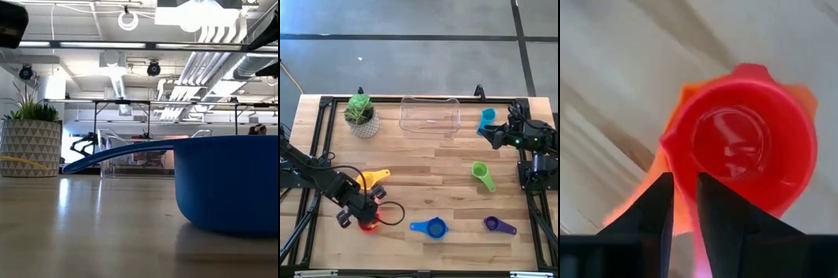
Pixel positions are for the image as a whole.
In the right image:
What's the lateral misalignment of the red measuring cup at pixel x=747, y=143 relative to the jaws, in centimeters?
right: 4 cm
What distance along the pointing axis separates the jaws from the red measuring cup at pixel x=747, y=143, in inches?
2 in
